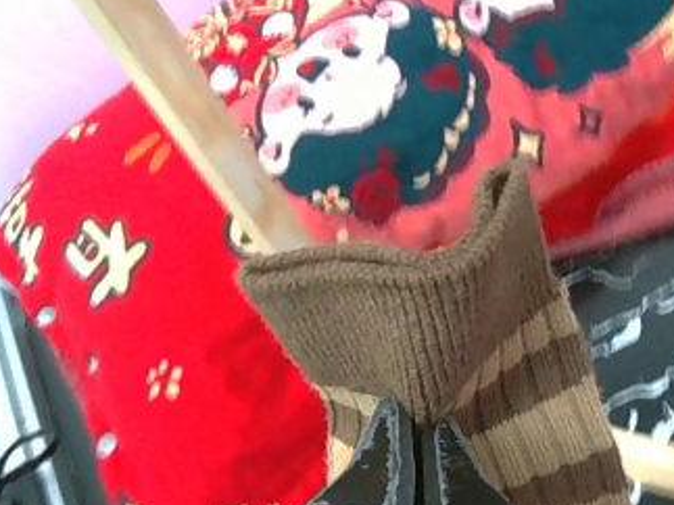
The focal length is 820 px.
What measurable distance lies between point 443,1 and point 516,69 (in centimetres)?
6.7

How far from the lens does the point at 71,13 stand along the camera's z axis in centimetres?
67.9

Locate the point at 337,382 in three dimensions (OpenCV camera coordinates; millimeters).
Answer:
(0, 23, 142)

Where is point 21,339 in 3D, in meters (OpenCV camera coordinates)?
(-0.277, 0.078, 0.754)

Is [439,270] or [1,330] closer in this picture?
[439,270]

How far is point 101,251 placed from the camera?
0.557 metres

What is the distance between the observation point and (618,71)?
0.544 metres

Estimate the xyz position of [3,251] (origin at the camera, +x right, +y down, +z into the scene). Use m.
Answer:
(-0.250, 0.001, 0.650)

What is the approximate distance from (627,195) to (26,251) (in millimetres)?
436

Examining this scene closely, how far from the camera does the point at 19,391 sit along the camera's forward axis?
71.4cm

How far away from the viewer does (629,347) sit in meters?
0.523

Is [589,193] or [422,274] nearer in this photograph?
[422,274]

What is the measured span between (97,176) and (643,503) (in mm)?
418

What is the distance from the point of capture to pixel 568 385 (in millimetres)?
146

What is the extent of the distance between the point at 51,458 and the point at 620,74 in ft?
1.674

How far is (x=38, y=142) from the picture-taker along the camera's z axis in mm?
734

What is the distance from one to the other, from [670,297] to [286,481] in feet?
0.927

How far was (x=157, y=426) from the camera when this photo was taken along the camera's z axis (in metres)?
0.503

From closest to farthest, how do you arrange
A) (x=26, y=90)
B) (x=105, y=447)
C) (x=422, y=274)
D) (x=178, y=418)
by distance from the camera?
(x=422, y=274)
(x=178, y=418)
(x=105, y=447)
(x=26, y=90)

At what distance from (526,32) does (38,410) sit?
485mm

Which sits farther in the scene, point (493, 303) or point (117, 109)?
point (117, 109)

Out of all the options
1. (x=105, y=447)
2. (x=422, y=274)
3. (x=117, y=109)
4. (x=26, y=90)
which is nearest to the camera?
(x=422, y=274)

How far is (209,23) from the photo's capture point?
636 millimetres
